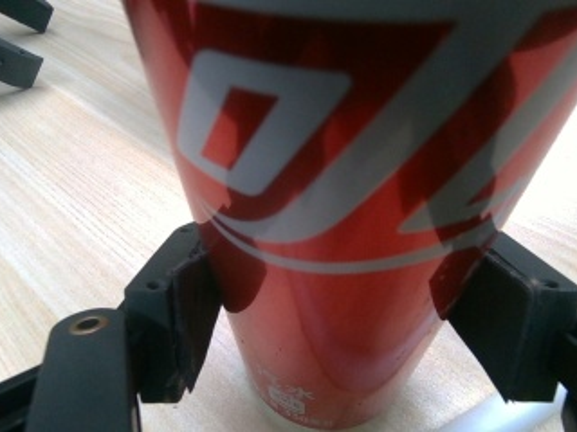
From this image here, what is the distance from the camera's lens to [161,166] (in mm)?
201

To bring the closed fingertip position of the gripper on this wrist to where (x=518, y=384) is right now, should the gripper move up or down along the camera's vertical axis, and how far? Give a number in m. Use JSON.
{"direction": "down", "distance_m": 0.025}

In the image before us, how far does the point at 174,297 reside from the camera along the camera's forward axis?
2.75 inches

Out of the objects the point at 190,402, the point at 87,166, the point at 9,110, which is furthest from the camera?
the point at 9,110

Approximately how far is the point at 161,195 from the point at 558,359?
0.165 meters

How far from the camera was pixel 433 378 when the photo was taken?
129 millimetres

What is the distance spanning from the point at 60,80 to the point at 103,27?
3.02 inches

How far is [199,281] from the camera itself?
81mm

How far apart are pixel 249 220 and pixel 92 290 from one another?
12.8 centimetres

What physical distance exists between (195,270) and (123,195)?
0.127 metres

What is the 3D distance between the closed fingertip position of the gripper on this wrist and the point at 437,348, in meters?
0.062

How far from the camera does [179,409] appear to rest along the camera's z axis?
0.126 metres

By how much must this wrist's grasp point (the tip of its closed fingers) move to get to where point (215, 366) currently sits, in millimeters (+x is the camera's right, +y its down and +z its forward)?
(-36, 45, 22)

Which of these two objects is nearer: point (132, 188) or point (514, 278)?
point (514, 278)

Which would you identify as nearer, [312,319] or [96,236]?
[312,319]

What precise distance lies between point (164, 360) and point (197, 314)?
0.039 feet

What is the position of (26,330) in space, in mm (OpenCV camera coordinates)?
(-97, 42, 145)

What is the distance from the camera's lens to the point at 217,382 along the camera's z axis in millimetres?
131

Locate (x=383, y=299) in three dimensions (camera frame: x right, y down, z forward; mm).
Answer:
(15, 13, 61)

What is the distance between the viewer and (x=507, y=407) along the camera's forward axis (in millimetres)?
122

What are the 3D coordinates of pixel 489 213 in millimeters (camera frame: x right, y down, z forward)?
(28, 0, 53)

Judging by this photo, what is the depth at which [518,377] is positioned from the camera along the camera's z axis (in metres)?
0.071

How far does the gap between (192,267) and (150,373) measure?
0.020m

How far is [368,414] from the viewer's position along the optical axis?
9.6 cm

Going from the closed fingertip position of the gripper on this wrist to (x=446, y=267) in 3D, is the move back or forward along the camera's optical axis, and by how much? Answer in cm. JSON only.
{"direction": "back", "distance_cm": 5.3}

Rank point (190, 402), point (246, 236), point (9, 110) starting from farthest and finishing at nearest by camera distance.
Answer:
1. point (9, 110)
2. point (190, 402)
3. point (246, 236)

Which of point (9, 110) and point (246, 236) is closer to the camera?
point (246, 236)
